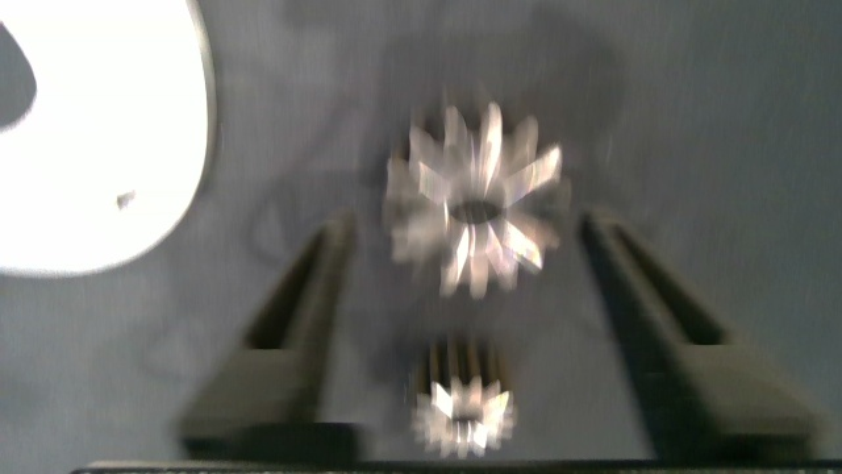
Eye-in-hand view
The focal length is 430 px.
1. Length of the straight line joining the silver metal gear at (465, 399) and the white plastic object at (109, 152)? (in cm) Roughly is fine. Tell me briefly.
Around 15 centimeters, point to point.
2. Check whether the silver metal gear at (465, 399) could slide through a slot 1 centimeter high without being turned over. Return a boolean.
false
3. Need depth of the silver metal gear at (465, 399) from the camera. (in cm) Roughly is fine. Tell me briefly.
About 17 centimeters.
